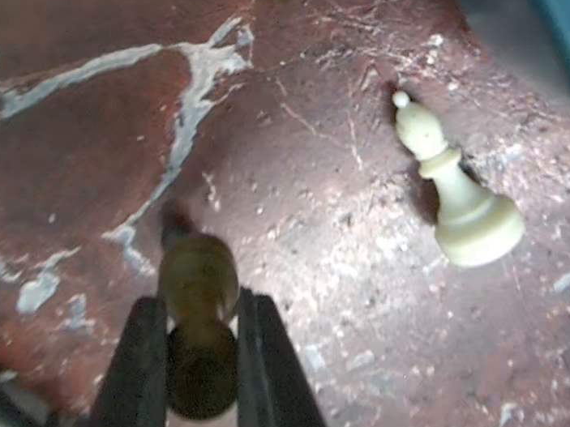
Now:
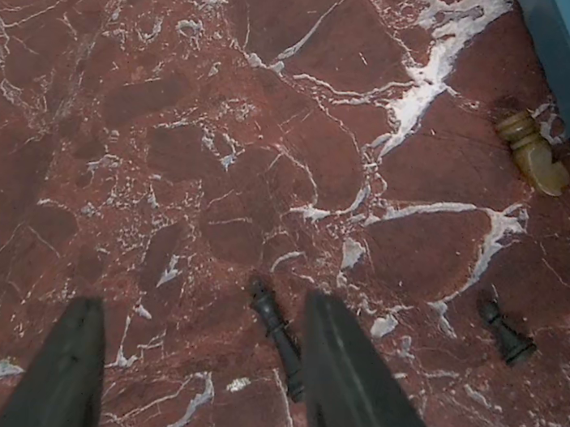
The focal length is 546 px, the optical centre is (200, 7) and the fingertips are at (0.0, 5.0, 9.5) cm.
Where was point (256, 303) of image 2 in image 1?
out of view
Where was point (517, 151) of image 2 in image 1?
out of view
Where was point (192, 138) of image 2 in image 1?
out of view
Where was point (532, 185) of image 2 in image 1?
out of view
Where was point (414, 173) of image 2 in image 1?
[43, 15]
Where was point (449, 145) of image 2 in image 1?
out of view
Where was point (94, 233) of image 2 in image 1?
out of view
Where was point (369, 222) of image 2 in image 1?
out of view
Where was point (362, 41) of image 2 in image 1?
out of view
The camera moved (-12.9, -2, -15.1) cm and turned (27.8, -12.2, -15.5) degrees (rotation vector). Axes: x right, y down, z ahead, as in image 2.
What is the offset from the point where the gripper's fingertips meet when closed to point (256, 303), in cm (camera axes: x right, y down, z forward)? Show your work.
In image 1: out of view, so can't triangulate
Depth ≈ 26.2 cm
Right of the camera ≈ 2.7 cm
Down from the camera ≈ 13.3 cm
From the fingertips = (right, down, depth) - fingertips = (2.7, 13.3, 26.2) - (0.0, 5.0, 9.5) = (2.7, 8.3, 16.7) cm
Is that point where the fingertips would close? no
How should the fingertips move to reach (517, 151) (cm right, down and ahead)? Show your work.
In image 1: out of view, so can't triangulate
Depth ≈ 26.6 cm
Right of the camera ≈ 15.5 cm
Down from the camera ≈ 6.6 cm
From the fingertips = (right, down, depth) - fingertips = (15.5, 6.6, 26.6) - (0.0, 5.0, 9.5) = (15.5, 1.6, 17.1) cm
Is that point where the fingertips would close? no
